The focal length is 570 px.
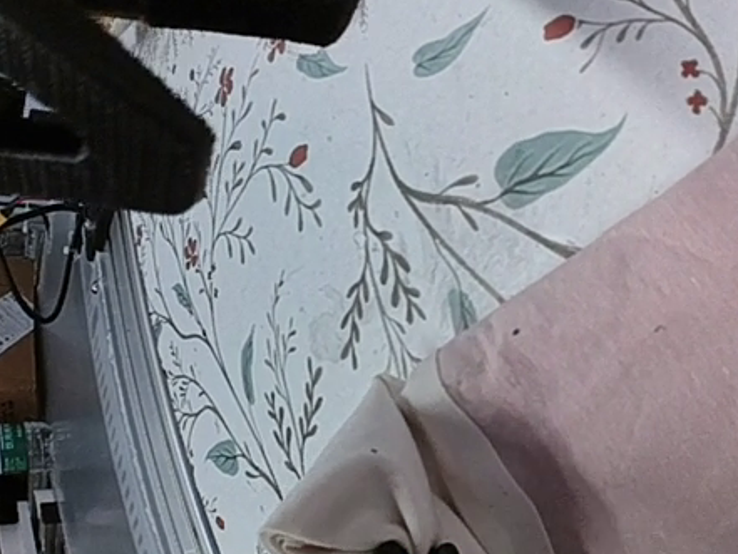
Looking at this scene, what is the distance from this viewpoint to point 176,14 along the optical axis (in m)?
0.102

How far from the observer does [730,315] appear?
7.4 cm

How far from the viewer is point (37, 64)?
0.051m

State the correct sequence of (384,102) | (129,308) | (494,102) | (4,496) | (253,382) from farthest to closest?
(4,496) → (129,308) → (253,382) → (384,102) → (494,102)

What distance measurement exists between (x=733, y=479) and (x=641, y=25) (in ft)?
0.271

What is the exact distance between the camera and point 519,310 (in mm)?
109

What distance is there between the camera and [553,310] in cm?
10.2

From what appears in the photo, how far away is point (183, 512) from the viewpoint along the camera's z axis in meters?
0.260

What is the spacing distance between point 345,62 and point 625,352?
124mm

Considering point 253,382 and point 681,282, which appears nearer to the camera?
point 681,282

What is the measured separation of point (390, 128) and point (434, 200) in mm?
28

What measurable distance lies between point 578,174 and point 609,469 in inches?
2.20

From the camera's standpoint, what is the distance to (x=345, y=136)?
166 mm

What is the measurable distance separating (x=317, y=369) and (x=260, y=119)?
0.099 m

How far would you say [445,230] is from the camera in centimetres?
13.2

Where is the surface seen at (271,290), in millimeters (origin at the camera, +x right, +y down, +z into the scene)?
(-33, 5, 195)

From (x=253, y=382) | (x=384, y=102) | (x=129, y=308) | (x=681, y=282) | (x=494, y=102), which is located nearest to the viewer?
(x=681, y=282)

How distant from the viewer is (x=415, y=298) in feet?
0.455

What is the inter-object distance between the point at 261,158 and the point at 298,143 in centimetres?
2.6

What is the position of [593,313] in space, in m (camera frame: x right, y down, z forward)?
(0.039, 0.006, 0.094)

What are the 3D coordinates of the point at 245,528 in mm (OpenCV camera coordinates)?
(-50, 99, 208)

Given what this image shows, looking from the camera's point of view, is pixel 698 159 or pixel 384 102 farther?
pixel 384 102

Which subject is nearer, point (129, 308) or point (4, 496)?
point (129, 308)
